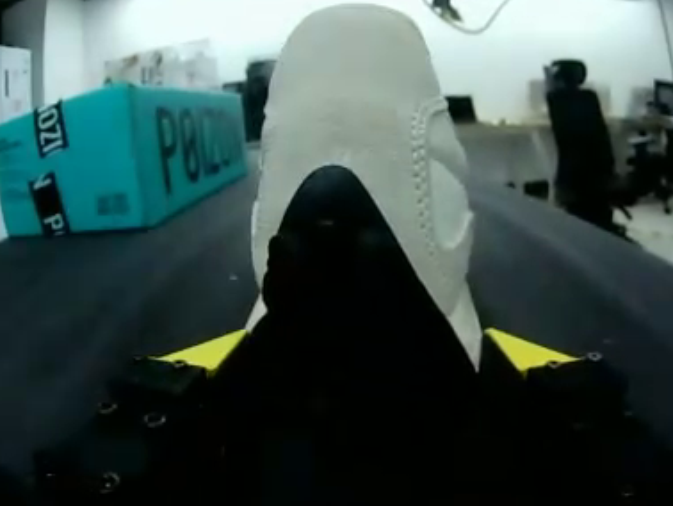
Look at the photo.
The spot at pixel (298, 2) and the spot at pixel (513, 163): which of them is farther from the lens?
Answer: the spot at pixel (513, 163)
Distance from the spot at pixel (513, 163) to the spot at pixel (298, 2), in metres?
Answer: 2.47 meters
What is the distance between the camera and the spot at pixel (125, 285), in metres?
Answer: 0.23 meters
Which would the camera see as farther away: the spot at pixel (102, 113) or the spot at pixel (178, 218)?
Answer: the spot at pixel (178, 218)
